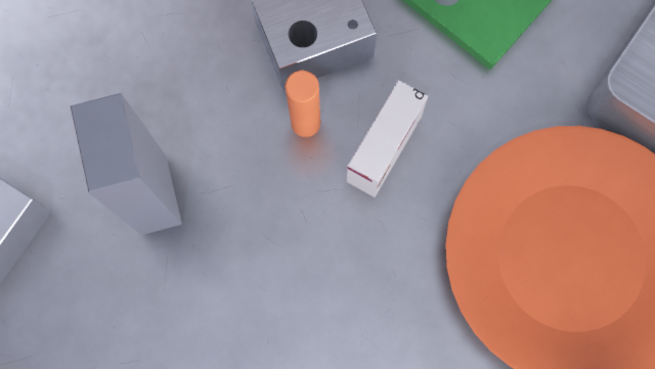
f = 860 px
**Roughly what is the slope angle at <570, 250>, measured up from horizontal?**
approximately 0 degrees

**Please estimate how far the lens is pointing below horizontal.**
approximately 77 degrees

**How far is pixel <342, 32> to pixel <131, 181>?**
approximately 21 cm

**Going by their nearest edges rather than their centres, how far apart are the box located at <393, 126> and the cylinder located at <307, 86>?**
approximately 4 cm

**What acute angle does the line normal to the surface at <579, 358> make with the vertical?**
approximately 28 degrees

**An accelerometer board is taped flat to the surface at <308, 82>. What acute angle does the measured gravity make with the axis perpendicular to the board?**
approximately 0 degrees

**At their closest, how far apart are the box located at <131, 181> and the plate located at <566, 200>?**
approximately 20 cm

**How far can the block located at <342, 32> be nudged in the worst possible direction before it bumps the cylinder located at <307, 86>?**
approximately 2 cm

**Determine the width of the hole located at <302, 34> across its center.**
approximately 2 cm

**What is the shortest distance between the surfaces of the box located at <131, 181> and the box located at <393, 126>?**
approximately 13 cm

